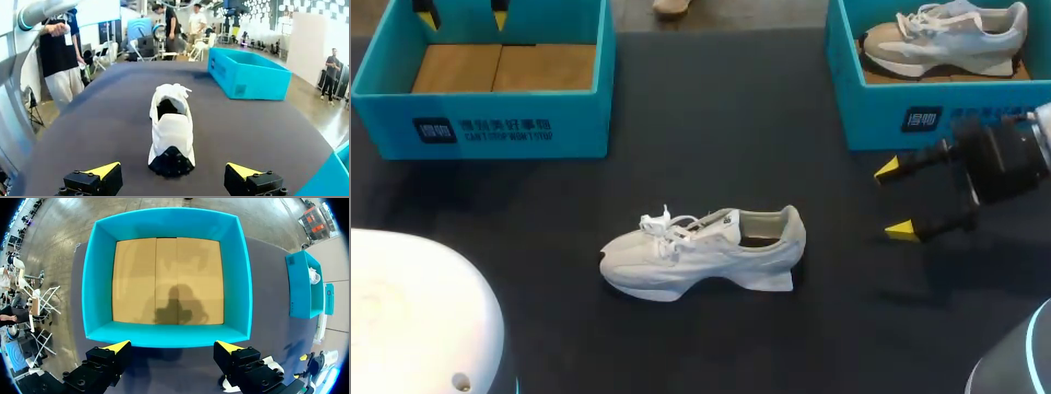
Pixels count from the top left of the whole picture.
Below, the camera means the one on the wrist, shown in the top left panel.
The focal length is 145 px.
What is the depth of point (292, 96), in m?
2.389
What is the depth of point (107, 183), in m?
0.088
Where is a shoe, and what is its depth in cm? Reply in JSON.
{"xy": [171, 124], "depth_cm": 21.4}
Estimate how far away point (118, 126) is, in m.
0.380
